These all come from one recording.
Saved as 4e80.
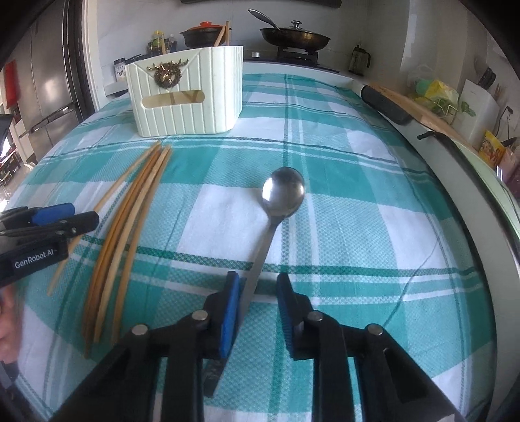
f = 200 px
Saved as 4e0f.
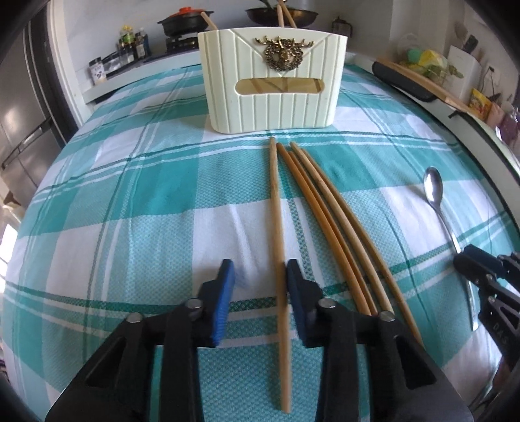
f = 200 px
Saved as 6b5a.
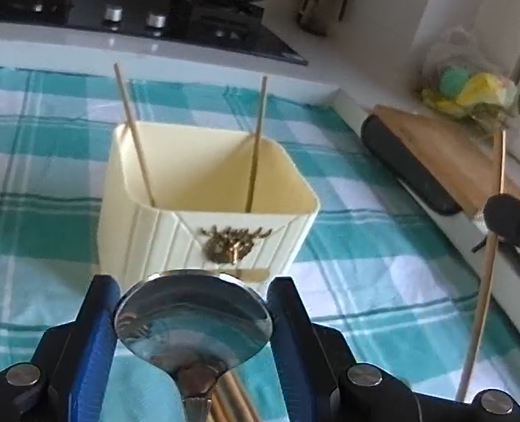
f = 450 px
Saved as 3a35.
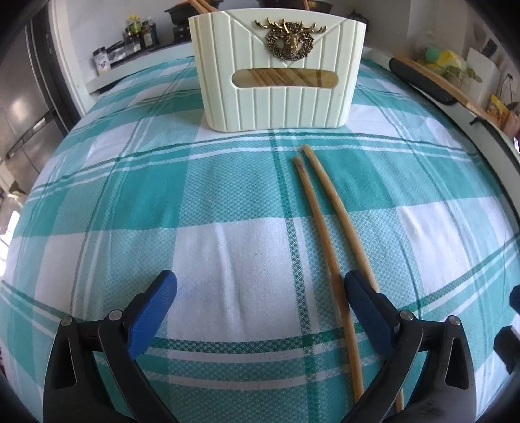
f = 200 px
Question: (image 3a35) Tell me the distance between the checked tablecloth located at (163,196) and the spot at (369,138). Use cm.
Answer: 21.4

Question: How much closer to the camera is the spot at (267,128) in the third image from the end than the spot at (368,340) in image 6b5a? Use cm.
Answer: 22.7

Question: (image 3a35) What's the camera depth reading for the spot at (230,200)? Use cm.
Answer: 14.2

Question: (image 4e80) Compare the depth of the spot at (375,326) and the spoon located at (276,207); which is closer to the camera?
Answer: spot at (375,326)

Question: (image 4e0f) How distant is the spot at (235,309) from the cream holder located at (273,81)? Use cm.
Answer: 20.6

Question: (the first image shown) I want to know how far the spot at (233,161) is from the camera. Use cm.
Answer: 21.2

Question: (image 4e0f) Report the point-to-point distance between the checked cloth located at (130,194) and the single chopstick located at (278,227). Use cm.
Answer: 14.6

